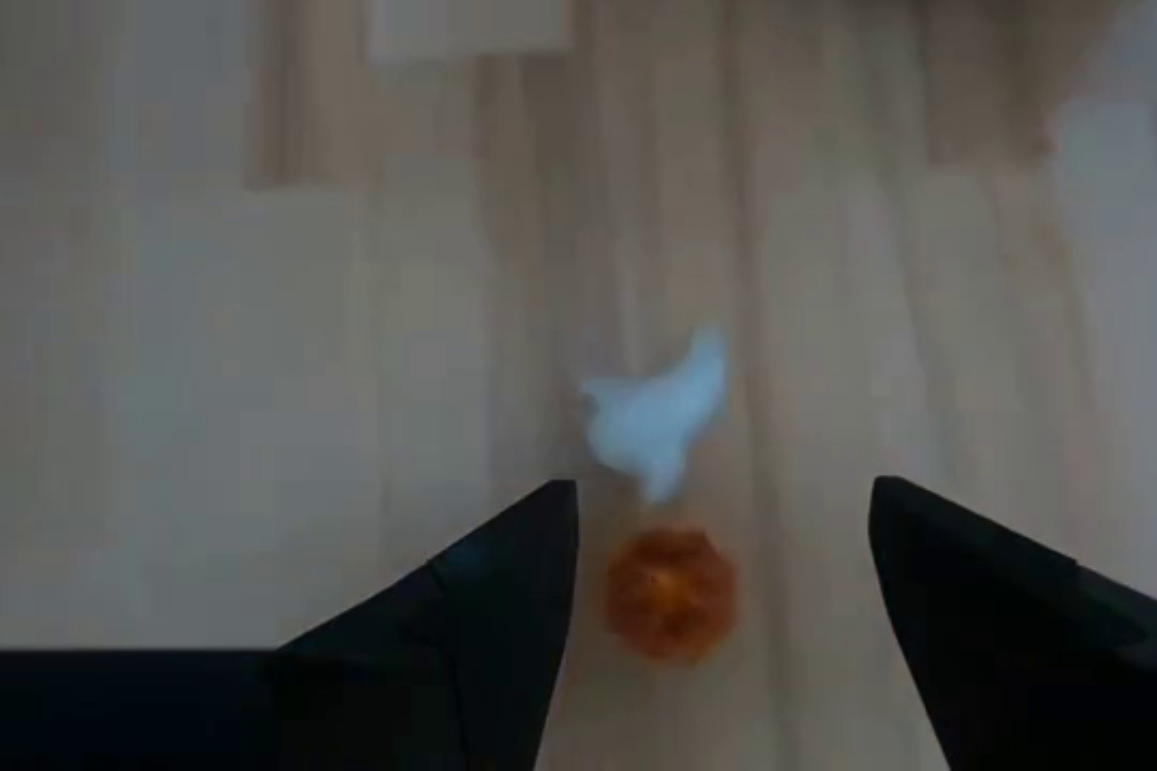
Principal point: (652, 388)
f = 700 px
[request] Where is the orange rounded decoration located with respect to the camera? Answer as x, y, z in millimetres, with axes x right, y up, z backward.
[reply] (3, -33, -121)
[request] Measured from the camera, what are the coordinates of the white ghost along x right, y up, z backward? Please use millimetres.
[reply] (0, -5, -126)
